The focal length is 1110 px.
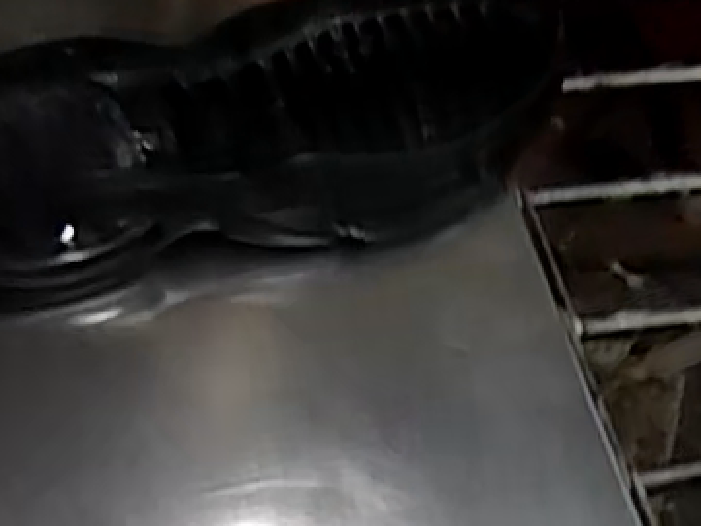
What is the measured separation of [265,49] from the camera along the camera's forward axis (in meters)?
0.460

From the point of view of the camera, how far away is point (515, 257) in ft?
2.180

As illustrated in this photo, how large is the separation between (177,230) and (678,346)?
1.409ft

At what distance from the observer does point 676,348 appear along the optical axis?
0.732 metres

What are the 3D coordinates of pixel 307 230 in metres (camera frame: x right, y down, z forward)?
(-0.017, -0.013, 0.428)

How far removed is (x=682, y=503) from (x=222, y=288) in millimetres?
362

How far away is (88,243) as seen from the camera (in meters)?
0.405

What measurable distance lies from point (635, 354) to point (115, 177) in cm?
44.3

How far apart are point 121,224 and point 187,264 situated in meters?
0.034

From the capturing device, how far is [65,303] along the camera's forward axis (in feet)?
1.357

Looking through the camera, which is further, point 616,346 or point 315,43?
point 616,346

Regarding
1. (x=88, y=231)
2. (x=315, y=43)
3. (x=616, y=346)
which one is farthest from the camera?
(x=616, y=346)

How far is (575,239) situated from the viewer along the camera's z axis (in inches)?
30.63

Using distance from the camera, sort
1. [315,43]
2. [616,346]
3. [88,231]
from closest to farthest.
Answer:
[88,231] → [315,43] → [616,346]

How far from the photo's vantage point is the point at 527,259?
2.177 feet

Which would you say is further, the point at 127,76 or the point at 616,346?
the point at 616,346

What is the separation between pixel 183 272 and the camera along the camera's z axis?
1.410 feet

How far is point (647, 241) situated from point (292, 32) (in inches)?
15.89

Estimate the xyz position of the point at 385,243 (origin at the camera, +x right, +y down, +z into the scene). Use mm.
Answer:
(14, -8, 440)

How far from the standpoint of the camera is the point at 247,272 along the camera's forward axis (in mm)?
438

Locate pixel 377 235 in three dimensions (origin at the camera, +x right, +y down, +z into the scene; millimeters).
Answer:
(11, -11, 436)

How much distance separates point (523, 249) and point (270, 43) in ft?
0.840

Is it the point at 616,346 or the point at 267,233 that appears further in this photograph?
the point at 616,346
